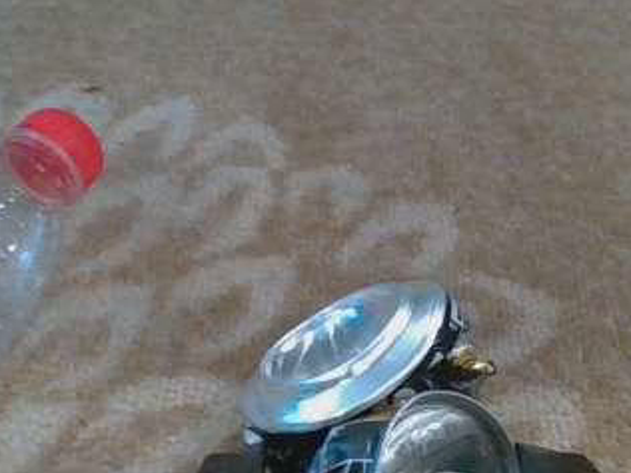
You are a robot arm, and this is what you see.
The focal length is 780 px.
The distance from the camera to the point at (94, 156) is 286 mm.
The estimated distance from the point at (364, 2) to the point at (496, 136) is 135 mm.
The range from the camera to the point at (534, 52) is 420 mm.
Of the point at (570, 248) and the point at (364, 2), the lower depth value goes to the point at (570, 248).
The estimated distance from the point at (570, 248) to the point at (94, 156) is 185 mm.
